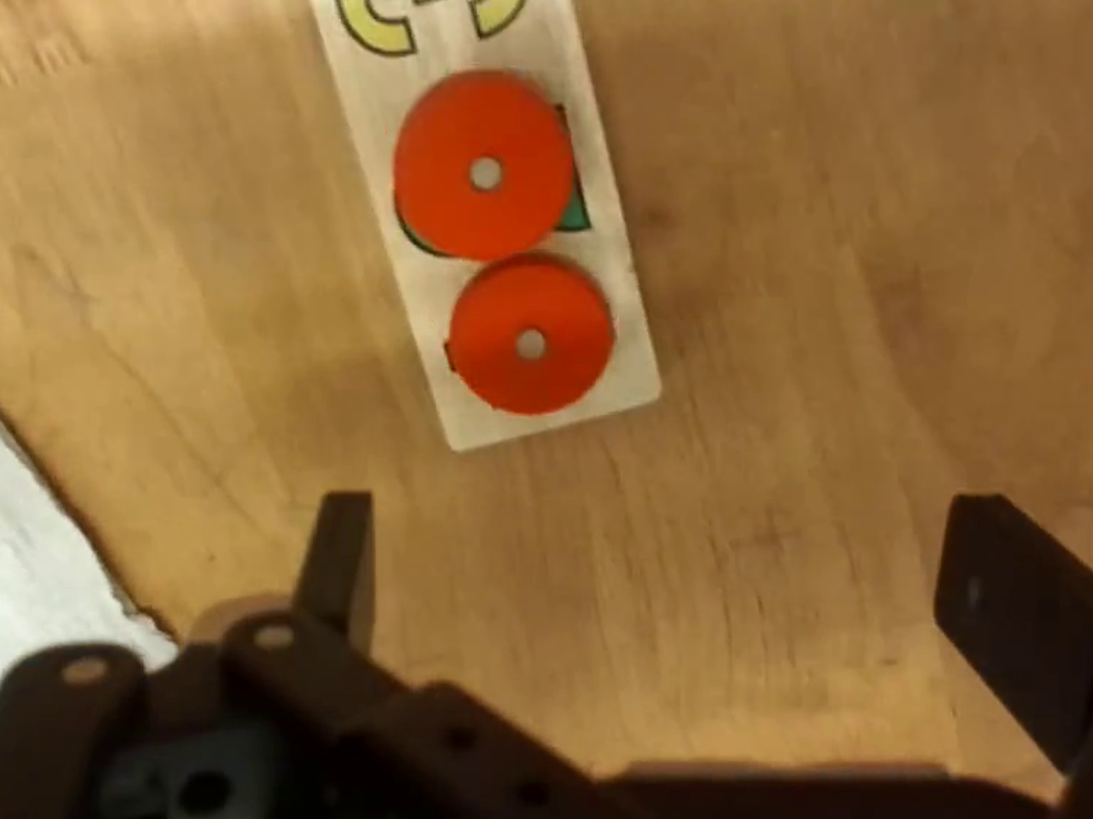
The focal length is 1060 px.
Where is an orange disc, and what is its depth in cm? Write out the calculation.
Position in the image: (486, 148)
Opposite edges: (483, 70), (483, 260)
Size in the image = 260 - 70 = 190 px
Physical size: about 3.8 cm
Depth = focal length * physical size / size in the image = 1060 * 3.8 / 190 = 21.2 cm
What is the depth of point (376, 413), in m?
0.266
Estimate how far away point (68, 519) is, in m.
0.266
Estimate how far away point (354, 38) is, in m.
0.232
